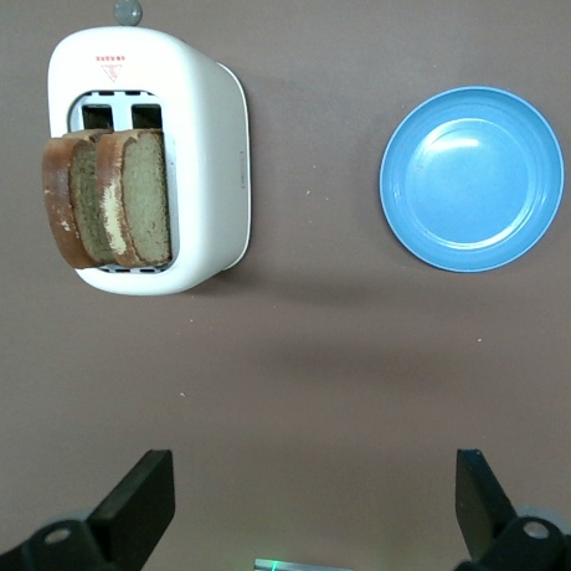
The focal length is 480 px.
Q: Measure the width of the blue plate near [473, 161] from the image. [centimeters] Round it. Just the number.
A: 20
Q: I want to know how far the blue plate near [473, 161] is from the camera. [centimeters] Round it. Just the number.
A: 53
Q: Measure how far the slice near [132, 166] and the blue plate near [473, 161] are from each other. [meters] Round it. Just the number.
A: 0.35
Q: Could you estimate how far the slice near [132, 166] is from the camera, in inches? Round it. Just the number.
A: 14
